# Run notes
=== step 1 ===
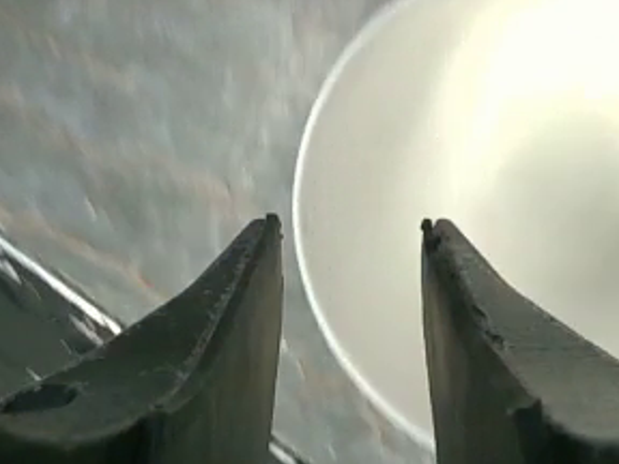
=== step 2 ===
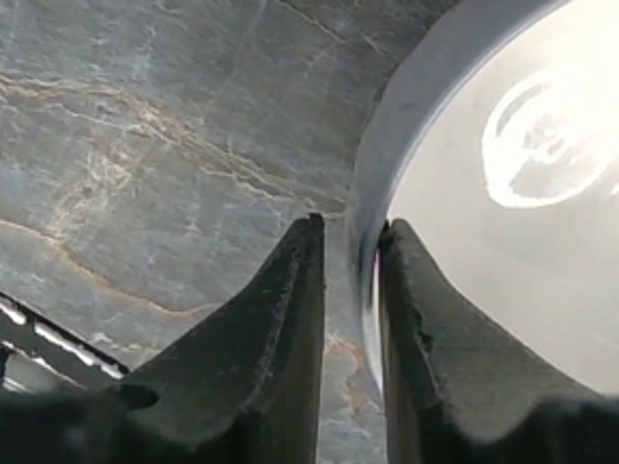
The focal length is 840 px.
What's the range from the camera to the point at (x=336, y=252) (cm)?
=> 21.8cm.
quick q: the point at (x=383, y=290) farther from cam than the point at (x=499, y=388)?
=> Yes.
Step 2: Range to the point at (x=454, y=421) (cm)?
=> 6.5cm.
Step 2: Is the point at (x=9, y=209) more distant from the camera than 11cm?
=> Yes.
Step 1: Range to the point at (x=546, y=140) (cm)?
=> 22.9cm.
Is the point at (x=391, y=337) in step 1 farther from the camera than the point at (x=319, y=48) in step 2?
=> Yes.
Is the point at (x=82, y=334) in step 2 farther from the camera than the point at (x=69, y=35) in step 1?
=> No.
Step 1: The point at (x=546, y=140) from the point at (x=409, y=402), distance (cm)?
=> 9.1cm.
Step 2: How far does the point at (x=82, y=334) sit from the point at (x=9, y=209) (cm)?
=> 3.9cm.
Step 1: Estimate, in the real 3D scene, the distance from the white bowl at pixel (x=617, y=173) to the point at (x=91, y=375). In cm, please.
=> 17.8cm.
